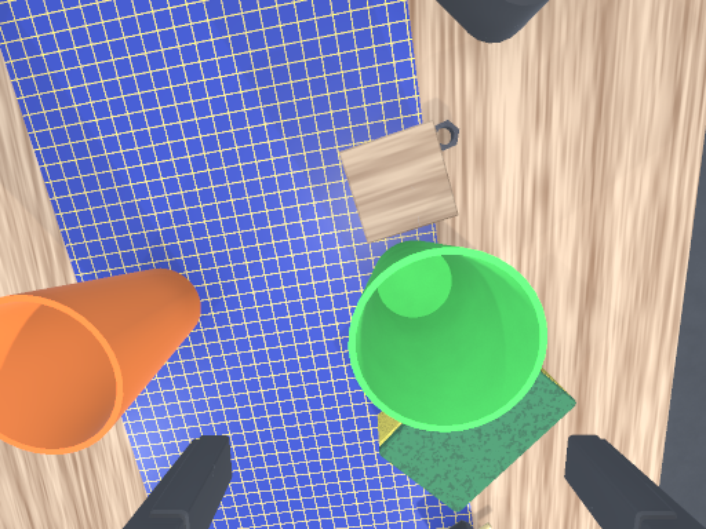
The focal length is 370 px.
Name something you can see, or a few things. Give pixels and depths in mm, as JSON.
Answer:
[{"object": "nut", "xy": [451, 130], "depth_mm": 231}, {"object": "block", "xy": [399, 182], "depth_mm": 194}, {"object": "cup", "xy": [446, 336], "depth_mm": 224}, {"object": "sponge", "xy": [475, 449], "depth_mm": 236}]

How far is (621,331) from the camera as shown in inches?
10.23

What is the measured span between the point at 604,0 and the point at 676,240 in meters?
0.158

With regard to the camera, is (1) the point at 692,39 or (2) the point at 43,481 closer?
(1) the point at 692,39

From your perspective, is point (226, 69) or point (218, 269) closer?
point (226, 69)

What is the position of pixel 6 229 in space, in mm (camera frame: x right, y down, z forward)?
(-244, -25, 259)

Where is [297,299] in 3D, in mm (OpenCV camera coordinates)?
(-40, 25, 262)

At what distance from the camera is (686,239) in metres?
0.245

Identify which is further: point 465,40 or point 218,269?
point 218,269

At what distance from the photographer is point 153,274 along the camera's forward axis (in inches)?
9.30

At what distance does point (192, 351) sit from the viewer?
0.273m

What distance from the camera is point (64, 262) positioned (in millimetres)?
262

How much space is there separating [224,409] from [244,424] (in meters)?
0.020

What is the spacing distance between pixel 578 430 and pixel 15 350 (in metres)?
0.363

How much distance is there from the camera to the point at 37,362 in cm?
19.8

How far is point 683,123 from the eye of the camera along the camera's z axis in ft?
0.758

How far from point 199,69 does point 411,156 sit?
151 mm

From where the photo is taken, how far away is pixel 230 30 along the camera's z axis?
0.228 m
